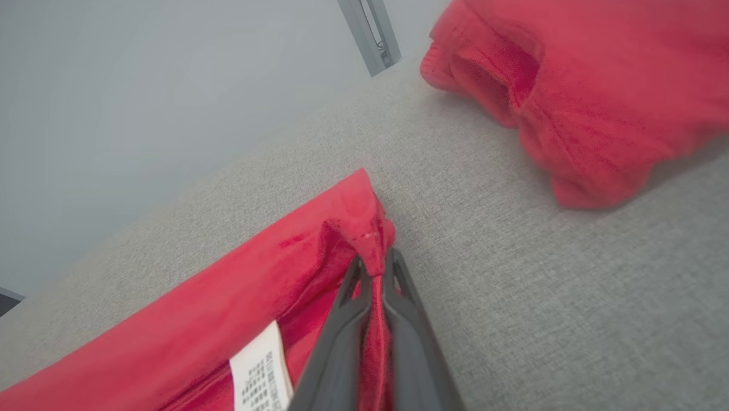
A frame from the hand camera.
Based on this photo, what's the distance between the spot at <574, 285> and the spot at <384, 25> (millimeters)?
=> about 568 millimeters
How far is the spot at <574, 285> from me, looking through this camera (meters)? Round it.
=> about 0.11 meters
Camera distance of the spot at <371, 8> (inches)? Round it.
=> about 21 inches
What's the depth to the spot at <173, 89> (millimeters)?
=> about 522 millimeters
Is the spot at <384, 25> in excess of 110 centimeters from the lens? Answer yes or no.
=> no
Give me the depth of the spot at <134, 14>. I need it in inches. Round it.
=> about 18 inches
